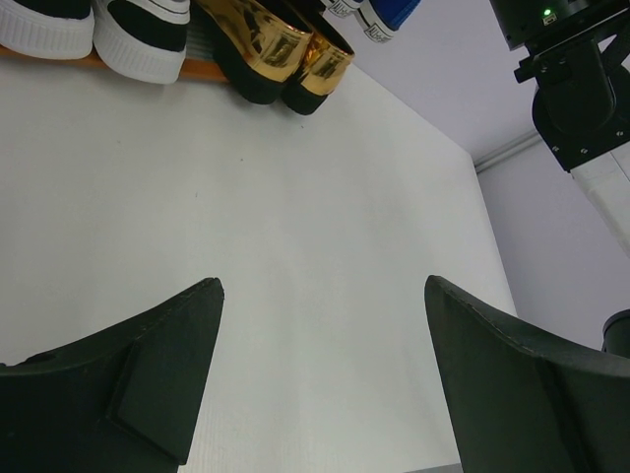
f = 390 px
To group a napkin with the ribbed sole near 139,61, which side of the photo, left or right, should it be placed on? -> left
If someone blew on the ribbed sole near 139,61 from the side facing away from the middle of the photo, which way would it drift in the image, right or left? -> right
